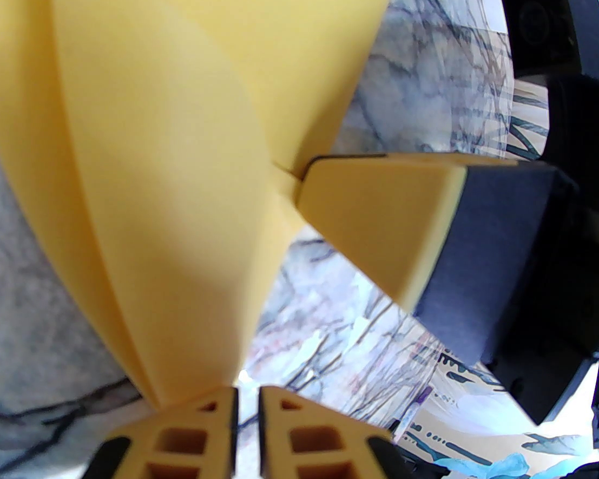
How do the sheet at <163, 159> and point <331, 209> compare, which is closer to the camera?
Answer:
The sheet at <163, 159>.
